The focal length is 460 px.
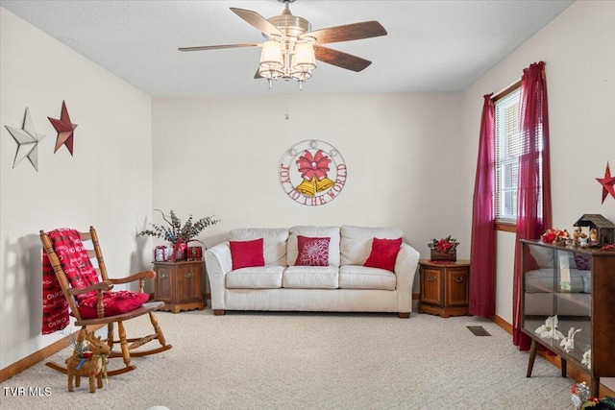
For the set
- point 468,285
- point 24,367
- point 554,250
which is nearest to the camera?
point 554,250

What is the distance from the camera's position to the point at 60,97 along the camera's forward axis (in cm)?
396

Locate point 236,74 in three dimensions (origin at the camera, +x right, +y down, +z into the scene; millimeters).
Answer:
(-753, -1393, 4906)

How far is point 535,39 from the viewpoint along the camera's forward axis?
3736 mm

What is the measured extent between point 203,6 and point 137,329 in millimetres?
3058

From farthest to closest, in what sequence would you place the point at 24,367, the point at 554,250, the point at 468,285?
the point at 468,285 → the point at 24,367 → the point at 554,250

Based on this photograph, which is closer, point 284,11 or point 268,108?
point 284,11

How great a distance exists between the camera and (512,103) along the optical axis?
4.36 m

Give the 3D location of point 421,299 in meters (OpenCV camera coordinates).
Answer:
(1.27, 1.05, 5.15)

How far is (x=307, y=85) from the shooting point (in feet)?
17.9

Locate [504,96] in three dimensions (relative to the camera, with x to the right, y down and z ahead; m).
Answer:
(1.89, -1.05, 4.43)

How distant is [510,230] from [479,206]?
532mm

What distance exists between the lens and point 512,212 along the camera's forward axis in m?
4.43

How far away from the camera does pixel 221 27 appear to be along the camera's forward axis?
11.7 ft

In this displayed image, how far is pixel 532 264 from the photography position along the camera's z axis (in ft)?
10.3

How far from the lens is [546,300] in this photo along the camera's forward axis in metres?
2.98

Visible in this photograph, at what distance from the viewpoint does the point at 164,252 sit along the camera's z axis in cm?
536

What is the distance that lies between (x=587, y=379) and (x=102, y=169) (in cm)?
453

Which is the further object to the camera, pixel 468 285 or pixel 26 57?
pixel 468 285

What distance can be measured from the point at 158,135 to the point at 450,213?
388 cm

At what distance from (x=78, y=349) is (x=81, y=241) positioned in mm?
1087

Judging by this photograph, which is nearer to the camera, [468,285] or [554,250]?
[554,250]

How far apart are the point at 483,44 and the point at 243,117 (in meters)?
3.09
